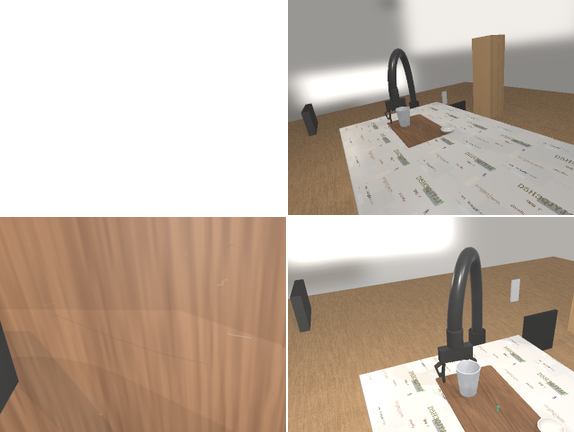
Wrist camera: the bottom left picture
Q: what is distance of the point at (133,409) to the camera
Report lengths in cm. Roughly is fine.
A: Approx. 11 cm
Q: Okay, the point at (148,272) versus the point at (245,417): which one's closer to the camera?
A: The point at (148,272)
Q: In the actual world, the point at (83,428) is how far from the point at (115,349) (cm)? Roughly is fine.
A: Approx. 4 cm
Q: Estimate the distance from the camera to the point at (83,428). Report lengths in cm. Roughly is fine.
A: Approx. 11 cm
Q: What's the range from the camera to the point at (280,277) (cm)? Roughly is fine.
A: Approx. 8 cm
